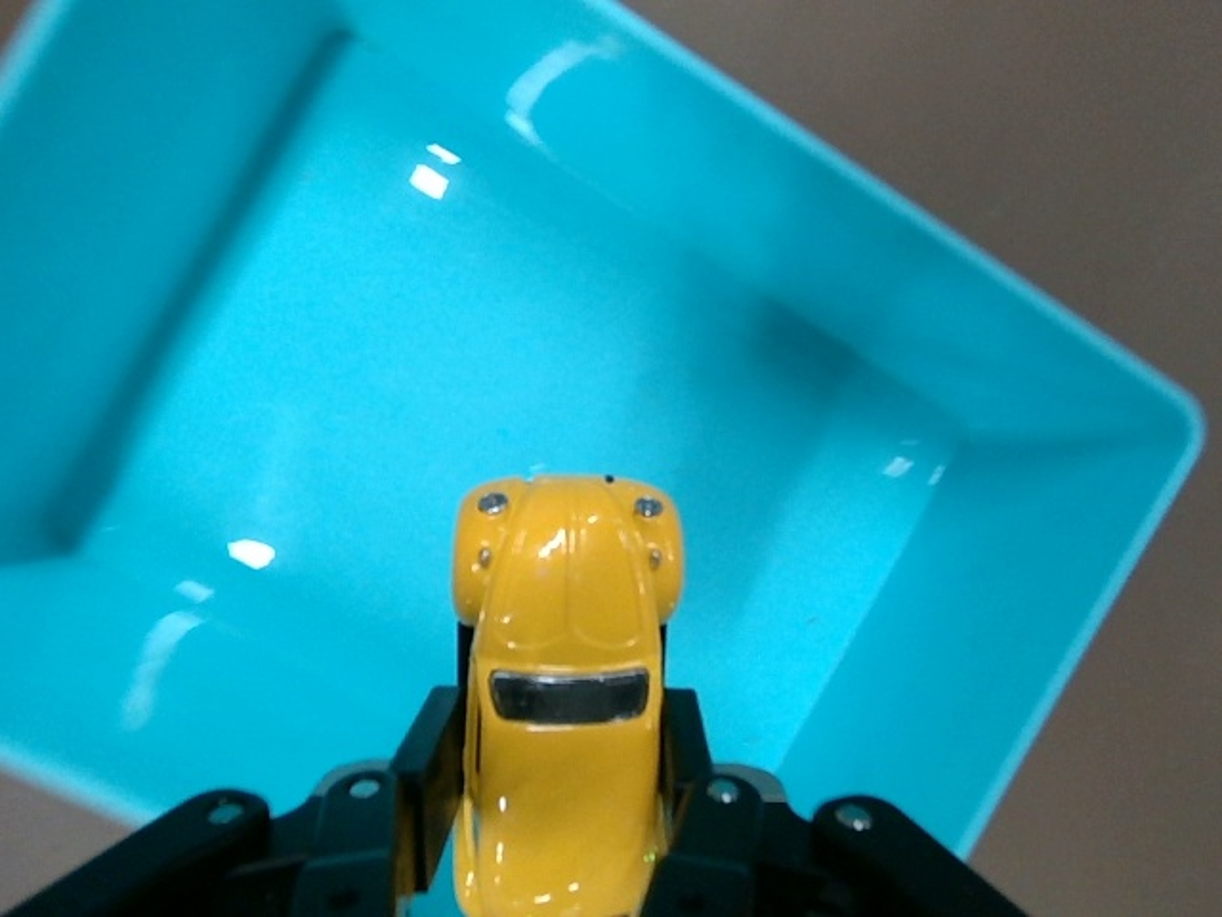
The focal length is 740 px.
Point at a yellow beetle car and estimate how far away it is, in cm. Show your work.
Location: (566, 562)
Edges: (468, 696), (661, 696)
Span in pixels = 661 − 468 = 193 px
Actual span ≈ 3.6 cm
Depth = focal length × actual span ÷ span in pixels = 740 × 3.6 ÷ 193 = 13.8 cm
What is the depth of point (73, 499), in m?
0.266
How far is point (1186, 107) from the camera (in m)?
0.319
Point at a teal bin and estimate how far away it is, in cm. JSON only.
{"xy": [350, 262], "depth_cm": 27.8}
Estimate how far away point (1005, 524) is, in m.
0.272
